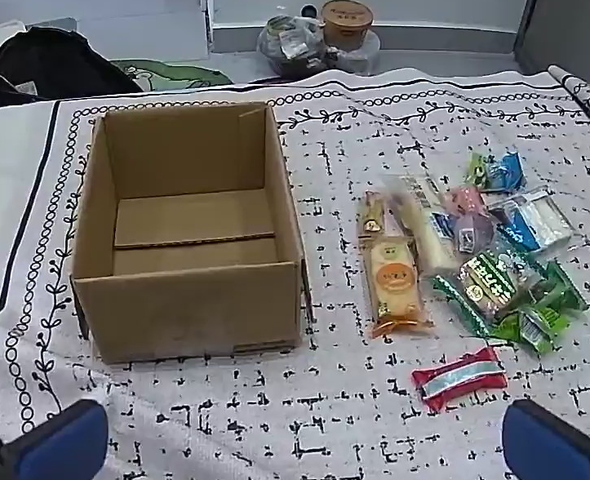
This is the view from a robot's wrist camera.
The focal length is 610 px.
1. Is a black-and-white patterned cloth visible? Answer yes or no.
yes
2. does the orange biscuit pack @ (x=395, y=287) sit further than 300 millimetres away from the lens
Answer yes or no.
yes
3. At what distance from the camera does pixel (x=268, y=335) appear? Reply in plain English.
Looks like 438 millimetres.
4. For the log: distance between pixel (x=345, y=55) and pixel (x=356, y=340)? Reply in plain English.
I get 1218 millimetres.
